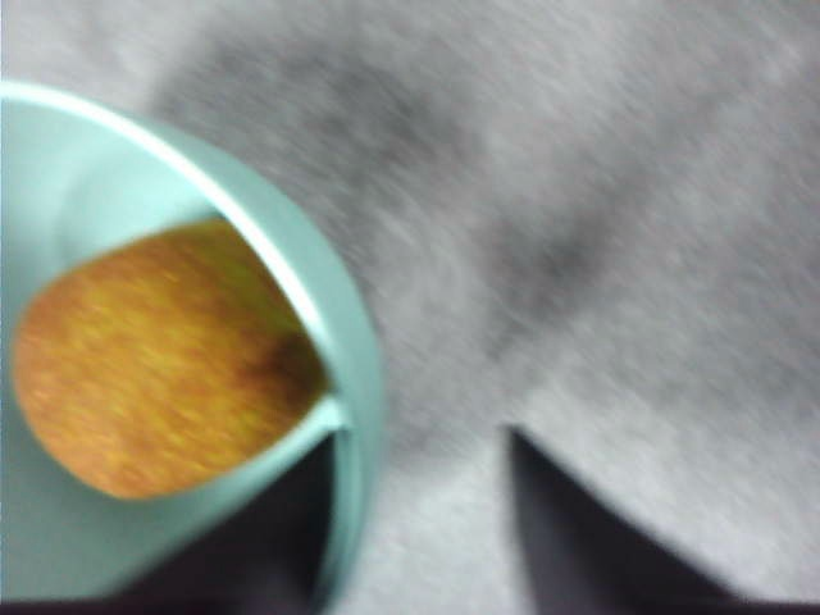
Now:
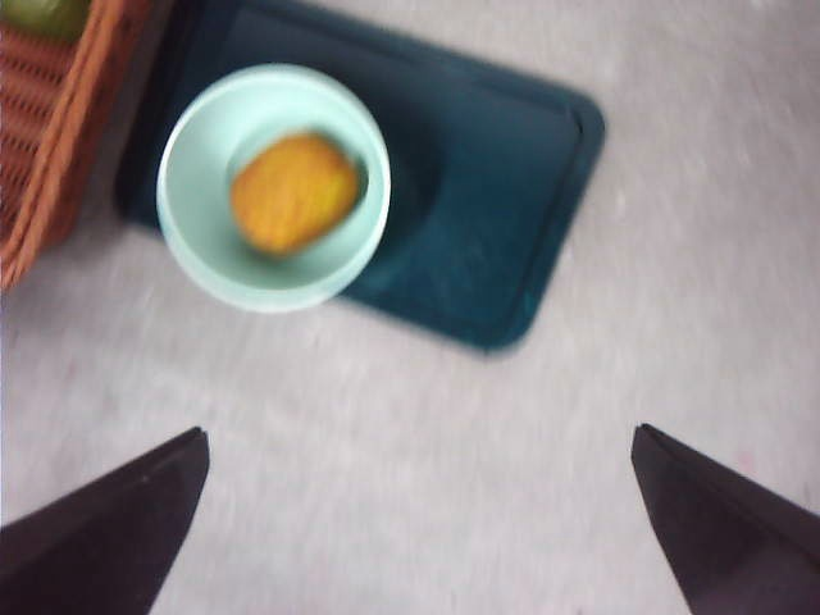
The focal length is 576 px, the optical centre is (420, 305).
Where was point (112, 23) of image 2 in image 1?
out of view
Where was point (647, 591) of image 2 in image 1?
out of view
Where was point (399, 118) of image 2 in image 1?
out of view
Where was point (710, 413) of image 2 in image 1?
out of view
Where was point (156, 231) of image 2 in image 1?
out of view
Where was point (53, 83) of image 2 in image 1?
out of view
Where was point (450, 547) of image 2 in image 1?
out of view
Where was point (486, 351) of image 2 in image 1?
out of view
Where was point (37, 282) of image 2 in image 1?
out of view
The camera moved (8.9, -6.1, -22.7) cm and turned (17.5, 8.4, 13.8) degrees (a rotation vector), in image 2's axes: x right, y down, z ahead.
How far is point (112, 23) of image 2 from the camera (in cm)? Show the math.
Match in image 1: out of view, so can't triangulate
Depth ≈ 30.2 cm
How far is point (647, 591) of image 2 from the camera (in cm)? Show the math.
Match in image 1: out of view, so can't triangulate
Depth ≈ 34.0 cm
